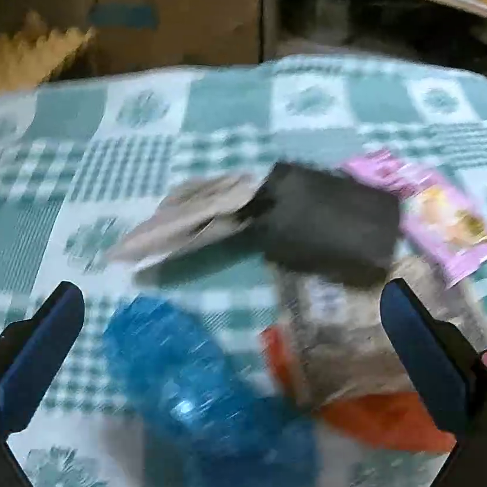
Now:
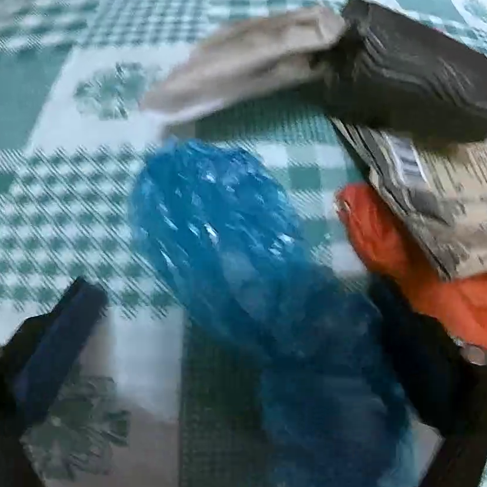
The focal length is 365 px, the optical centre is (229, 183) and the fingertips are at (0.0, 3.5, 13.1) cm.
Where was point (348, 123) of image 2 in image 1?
[282, 265]
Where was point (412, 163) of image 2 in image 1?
[332, 298]
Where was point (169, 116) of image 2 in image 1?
[133, 266]
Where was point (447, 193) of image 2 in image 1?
[361, 322]
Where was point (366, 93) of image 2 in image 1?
[285, 244]
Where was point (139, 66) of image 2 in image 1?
[115, 218]
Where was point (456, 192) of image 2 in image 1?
[370, 320]
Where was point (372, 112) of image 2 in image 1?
[296, 258]
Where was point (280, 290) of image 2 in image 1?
[202, 412]
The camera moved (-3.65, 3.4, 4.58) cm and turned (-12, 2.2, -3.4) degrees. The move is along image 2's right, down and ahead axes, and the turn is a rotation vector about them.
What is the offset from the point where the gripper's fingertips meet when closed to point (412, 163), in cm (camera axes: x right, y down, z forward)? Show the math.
In image 1: (332, 298)
Lens distortion: too large to triangulate
Estimated depth ≈ 15.1 cm
Right of the camera ≈ 8.3 cm
Down from the camera ≈ -0.9 cm
From the fingertips = (right, down, depth) - fingertips = (8.3, -0.9, 15.1) - (0.0, 3.5, 13.1) = (8.3, -4.4, 2.0) cm
Would the fingertips close on that exact spot? no
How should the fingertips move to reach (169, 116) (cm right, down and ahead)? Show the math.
In image 1: (133, 266)
Lens distortion: too large to triangulate
Estimated depth ≈ 13.6 cm
Right of the camera = (x - centre x) * depth / focal length = (169 - 229) * 13.6 / 365 = -2.2 cm
Down from the camera = (y - centre y) * depth / focal length = (116 - 183) * 13.6 / 365 = -2.5 cm
From the fingertips = (right, down, depth) - fingertips = (-2.2, -2.5, 13.6) - (0.0, 3.5, 13.1) = (-2.2, -6.0, 0.5) cm
Would the fingertips close on that exact spot? no
